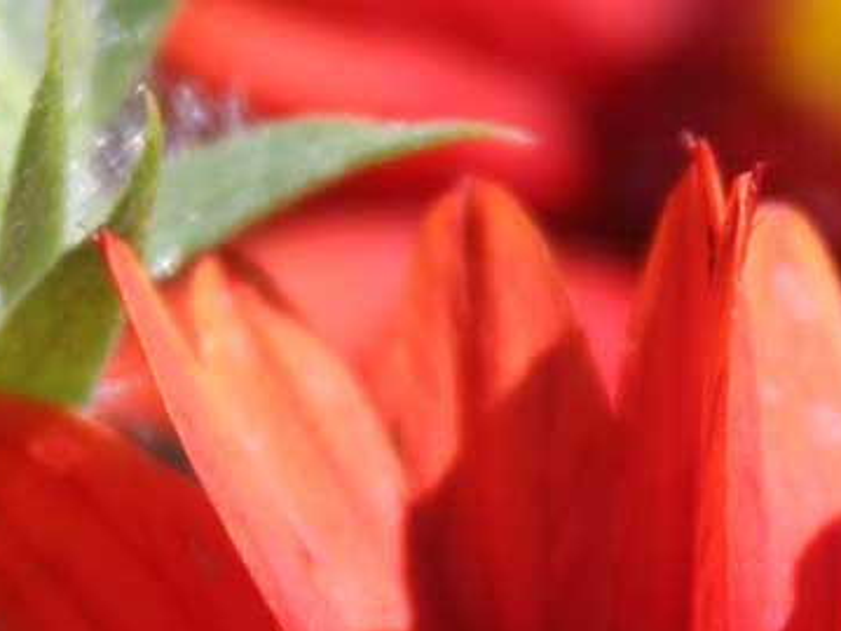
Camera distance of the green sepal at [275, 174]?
0.151 meters
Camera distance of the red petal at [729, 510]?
0.141 meters
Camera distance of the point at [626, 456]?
0.146 meters
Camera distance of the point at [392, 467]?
0.151 meters
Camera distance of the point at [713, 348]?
0.137 meters
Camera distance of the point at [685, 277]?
0.140 meters
